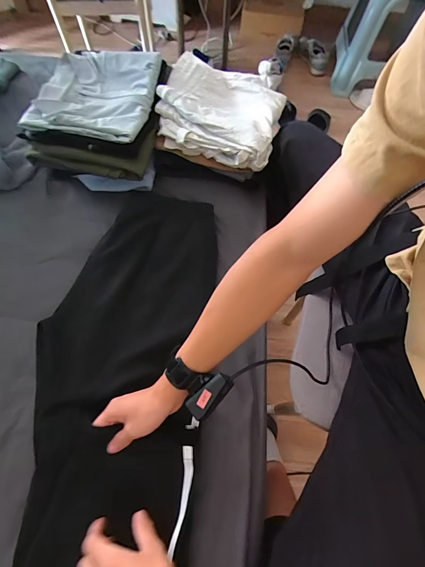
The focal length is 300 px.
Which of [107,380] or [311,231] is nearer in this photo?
[311,231]

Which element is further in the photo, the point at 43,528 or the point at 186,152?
the point at 186,152

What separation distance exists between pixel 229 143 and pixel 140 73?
267mm

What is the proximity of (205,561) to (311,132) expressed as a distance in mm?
788

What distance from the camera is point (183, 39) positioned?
5.811ft

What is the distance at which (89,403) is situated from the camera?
517mm

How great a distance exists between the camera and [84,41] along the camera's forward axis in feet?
6.42

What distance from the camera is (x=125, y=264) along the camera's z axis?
0.65 metres

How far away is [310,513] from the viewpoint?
0.45 metres

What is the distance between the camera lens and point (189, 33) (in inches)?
68.24

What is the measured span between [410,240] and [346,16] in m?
1.58

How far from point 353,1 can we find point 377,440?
179.4cm

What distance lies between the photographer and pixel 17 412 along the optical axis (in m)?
0.52

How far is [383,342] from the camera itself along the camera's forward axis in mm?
441

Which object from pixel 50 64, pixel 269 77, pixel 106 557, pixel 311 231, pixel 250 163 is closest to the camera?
pixel 311 231

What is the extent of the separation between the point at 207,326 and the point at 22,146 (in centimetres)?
70.1

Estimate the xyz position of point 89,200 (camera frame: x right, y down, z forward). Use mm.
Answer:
(-279, -188, 694)

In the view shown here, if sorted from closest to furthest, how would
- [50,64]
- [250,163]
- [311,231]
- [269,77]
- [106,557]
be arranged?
[311,231] → [106,557] → [250,163] → [50,64] → [269,77]

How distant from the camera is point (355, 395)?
1.684ft

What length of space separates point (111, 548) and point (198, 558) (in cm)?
13.8

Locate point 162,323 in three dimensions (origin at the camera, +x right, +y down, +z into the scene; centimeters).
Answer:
(-9.5, 7.7, 58.3)

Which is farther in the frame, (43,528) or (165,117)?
(165,117)

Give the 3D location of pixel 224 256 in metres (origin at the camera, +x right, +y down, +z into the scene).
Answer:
(0.027, -0.061, 0.695)
